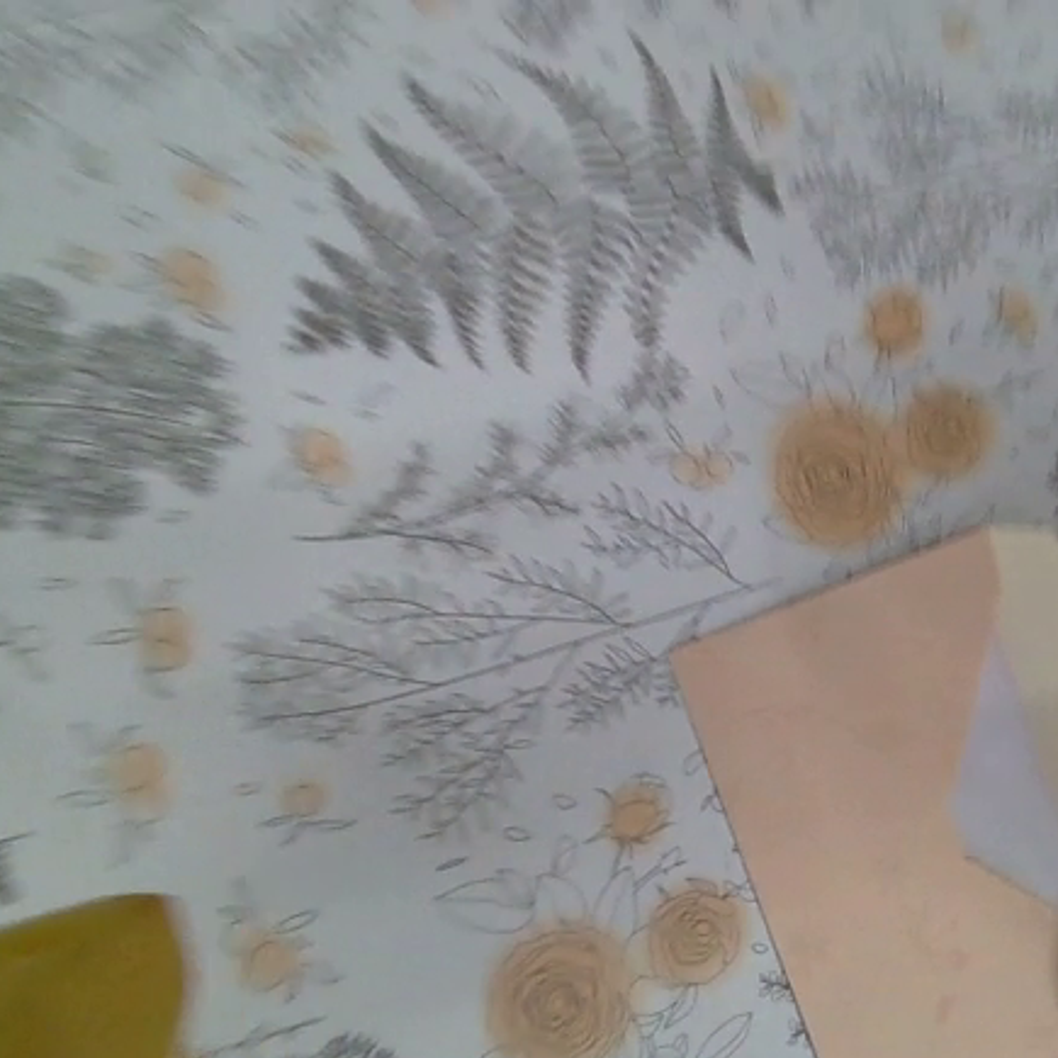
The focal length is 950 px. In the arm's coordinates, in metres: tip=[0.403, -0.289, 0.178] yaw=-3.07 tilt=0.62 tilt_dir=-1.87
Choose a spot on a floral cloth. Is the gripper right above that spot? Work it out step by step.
Floral cloth: pixel (324, 378)
Going straight down, the gripper lands at: (459, 784)
Offset right in the image ≈ -0.037 m
Offset up in the image ≈ 0.112 m
Image right, in the arm's axes = (cos(yaw), sin(yaw)) = (cos(-3.07), sin(-3.07)) = (-0.997, -0.072)
Image up, in the arm's axes = (-sin(yaw), cos(yaw)) = (0.072, -0.997)
Move = offset right * image right + offset up * image up = -0.037 * (-0.997, -0.072) + 0.112 * (0.072, -0.997) = (0.045, -0.109) m
New position = tip + move = (0.403, -0.289) + (0.045, -0.109) = (0.448, -0.398) m
Length of the move = sqrt(0.045^2 + (-0.109)^2) = 0.118 m
Lined up (within 0.02 m)? 0.118 >= 0.02, so no
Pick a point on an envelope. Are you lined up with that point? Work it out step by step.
Envelope: pixel (830, 706)
Going straight down, the gripper lands at: (459, 784)
Offset right in the image ≈ 0.111 m
Offset up in the image ≈ 0.019 m
Image right, in the arm's axes = (cos(yaw), sin(yaw)) = (cos(-3.07), sin(-3.07)) = (-0.997, -0.072)
Image up, in the arm's axes = (-sin(yaw), cos(yaw)) = (0.072, -0.997)
Move = offset right * image right + offset up * image up = 0.111 * (-0.997, -0.072) + 0.019 * (0.072, -0.997) = (-0.109, -0.027) m
New position = tip + move = (0.403, -0.289) + (-0.109, -0.027) = (0.294, -0.316) m
Length of the move = sqrt((-0.109)^2 + (-0.027)^2) = 0.112 m
Lined up (within 0.02 m)? 0.112 >= 0.02, so no
